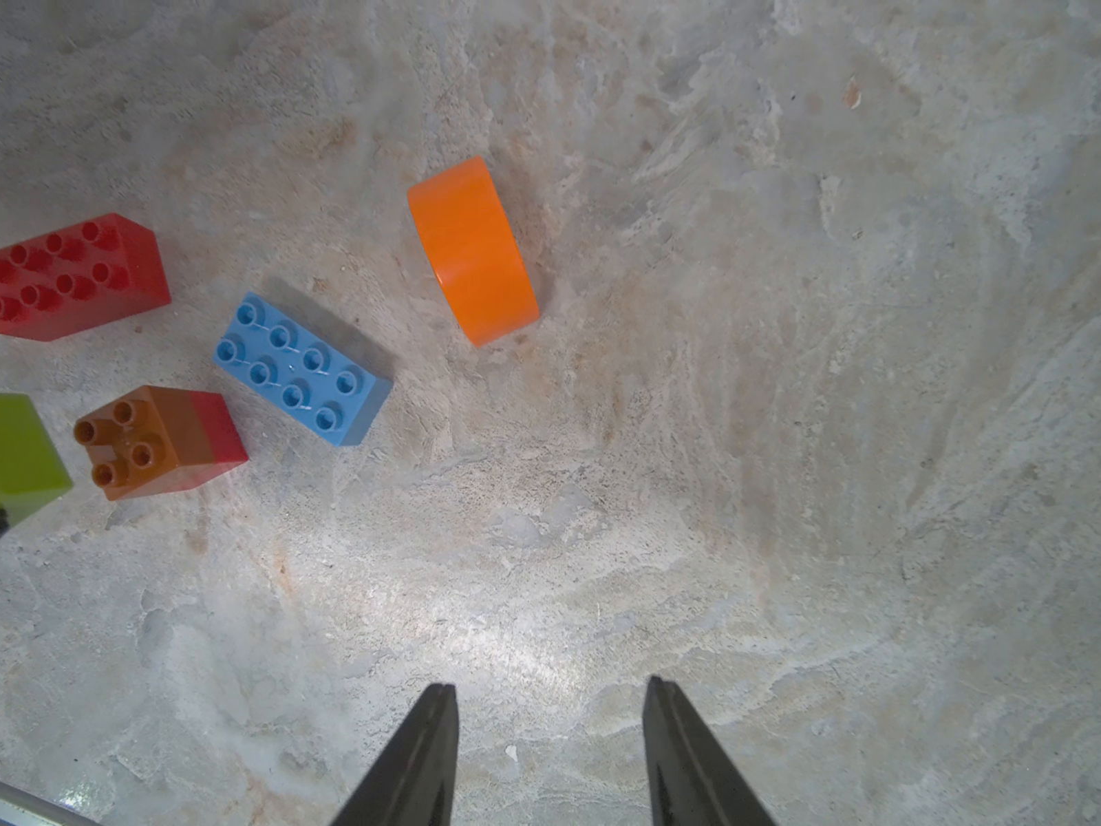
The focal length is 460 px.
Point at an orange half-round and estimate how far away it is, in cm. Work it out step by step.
Location: (466, 233)
Edge pixels: (433, 269), (513, 237)
Span in pixels = sqrt((513 - 433)^2 + (269 - 237)^2) = 86 px
Physical span: about 3.1 cm
Depth = focal length * physical span / span in pixels = 460 * 3.1 / 86 = 16.6 cm
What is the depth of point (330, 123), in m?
0.208
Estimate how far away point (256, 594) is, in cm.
21.4
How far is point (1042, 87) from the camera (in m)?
0.192
